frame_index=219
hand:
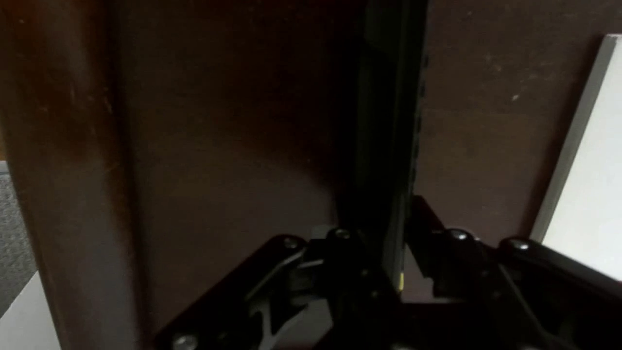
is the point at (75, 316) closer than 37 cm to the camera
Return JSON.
{"estimate": true}
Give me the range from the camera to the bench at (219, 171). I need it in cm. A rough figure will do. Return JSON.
{"estimate_cm": 18}
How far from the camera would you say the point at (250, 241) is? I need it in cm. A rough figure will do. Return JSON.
{"estimate_cm": 20}
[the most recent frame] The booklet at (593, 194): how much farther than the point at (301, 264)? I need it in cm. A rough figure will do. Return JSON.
{"estimate_cm": 9}
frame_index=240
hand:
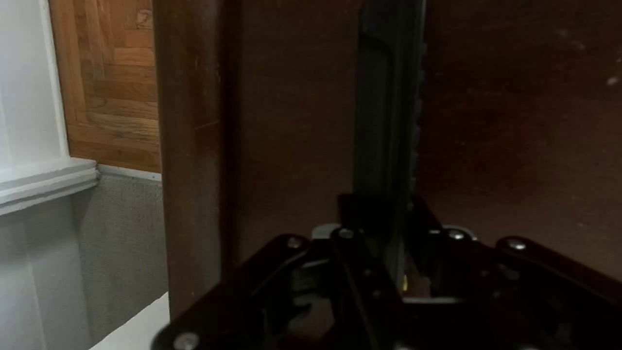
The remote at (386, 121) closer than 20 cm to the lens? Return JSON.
{"estimate": true}
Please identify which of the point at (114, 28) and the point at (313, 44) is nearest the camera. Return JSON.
{"estimate": "point at (313, 44)"}
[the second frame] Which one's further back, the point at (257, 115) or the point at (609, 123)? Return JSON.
{"estimate": "point at (257, 115)"}
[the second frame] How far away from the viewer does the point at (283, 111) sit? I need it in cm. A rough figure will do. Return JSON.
{"estimate_cm": 21}
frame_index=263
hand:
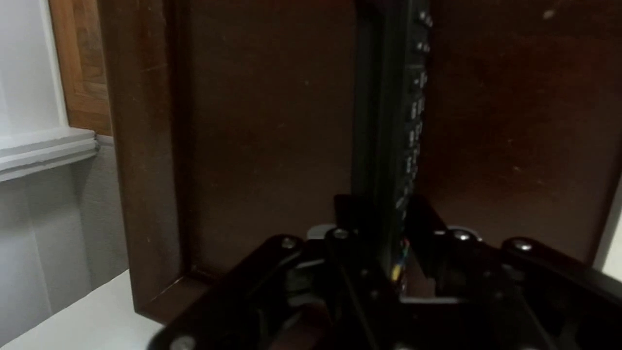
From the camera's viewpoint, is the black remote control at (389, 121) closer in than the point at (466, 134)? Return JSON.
{"estimate": true}
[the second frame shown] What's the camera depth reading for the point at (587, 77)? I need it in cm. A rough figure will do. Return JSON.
{"estimate_cm": 16}
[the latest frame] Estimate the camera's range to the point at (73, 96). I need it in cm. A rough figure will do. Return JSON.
{"estimate_cm": 130}
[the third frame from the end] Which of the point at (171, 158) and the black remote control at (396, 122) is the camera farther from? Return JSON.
{"estimate": "point at (171, 158)"}
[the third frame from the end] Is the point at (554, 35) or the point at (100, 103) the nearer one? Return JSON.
{"estimate": "point at (100, 103)"}
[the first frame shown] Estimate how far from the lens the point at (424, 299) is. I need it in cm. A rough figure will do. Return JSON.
{"estimate_cm": 24}
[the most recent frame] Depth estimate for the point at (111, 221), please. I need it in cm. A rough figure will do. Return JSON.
{"estimate_cm": 140}
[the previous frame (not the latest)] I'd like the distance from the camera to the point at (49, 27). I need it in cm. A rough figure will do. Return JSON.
{"estimate_cm": 122}
